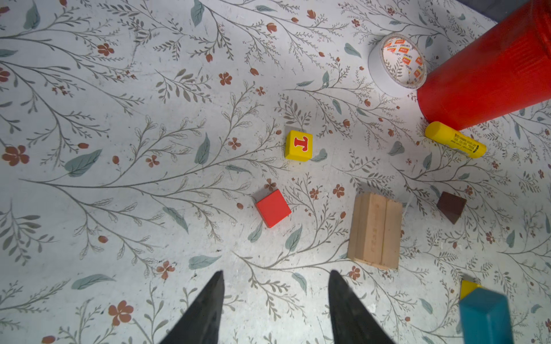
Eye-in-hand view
If the tape roll were slid right in the camera's view with the gripper held still, would the two get closer?
A) no
B) yes
A)
Keeping the tape roll visible while masking the red cube located at column 272, row 207, from which side of the image should a card slide in: right or left?
A) left
B) right
A)
Nudge the red cube located at column 272, row 207 a little rightward in the picture: are the yellow printed tube and the red cube located at column 272, row 207 then closer together or further apart?
A) closer together
B) further apart
A)
Under the rule 'ignore the tape roll unless it is the nearer of it and the red cube located at column 272, row 207 to the lens', is the tape roll ignored?
A) yes
B) no
A)
The yellow printed tube should sit in the middle of the final image. Adding canvas is not allowed, only trimming: which side, right or left?
A) left
B) right
A)
